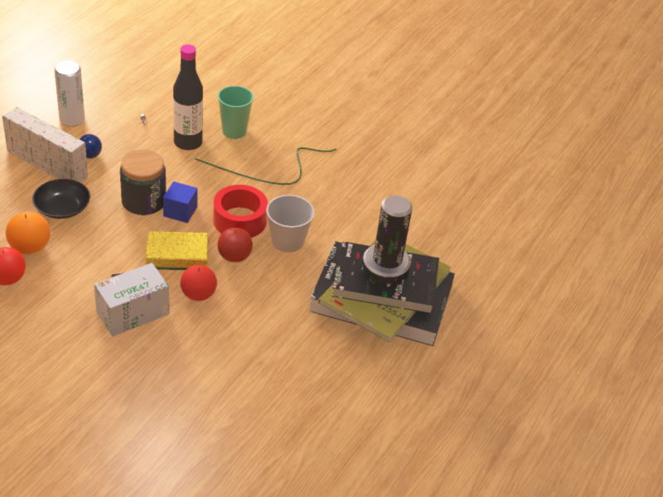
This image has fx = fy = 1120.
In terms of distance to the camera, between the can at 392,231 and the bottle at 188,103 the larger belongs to the bottle.
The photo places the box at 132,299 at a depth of 1.91 metres.
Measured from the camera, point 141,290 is 1.92 metres away.
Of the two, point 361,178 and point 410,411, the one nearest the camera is point 410,411.
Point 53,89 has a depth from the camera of 2.42 metres.
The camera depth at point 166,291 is 1.94 metres.
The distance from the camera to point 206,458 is 1.78 metres.
